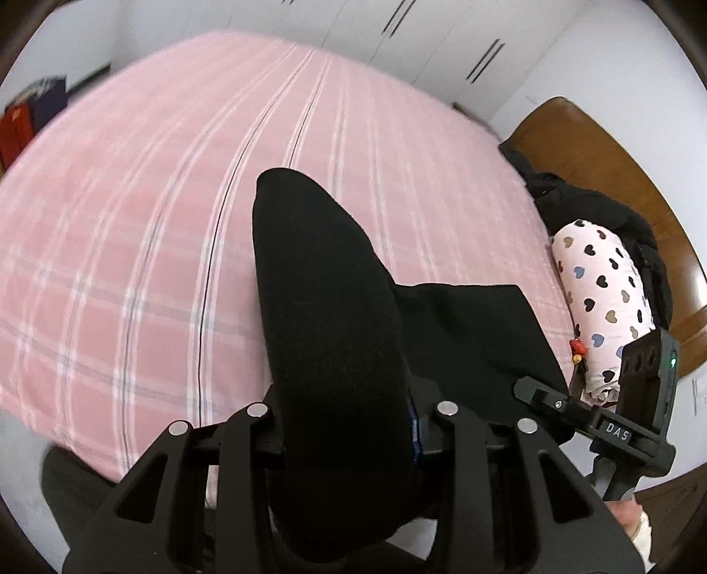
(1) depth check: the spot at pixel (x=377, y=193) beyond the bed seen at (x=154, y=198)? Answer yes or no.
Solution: yes
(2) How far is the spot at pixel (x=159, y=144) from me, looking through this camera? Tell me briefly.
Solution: That's 33.1 cm.
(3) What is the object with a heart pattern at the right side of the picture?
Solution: It appears to be a pillow.
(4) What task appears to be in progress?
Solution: Handling or folding a garment.
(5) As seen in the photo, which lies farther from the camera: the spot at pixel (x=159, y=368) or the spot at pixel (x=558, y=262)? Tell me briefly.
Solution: I think the spot at pixel (x=558, y=262).
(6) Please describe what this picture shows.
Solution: A gripper holds a piece of black fabric over a bed with a pink plaid cover, while a second gripper device is visible on the right and white cabinets stand in the background.
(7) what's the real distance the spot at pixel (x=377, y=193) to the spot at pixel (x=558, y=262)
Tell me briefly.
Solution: My estimate is 75.1 cm.
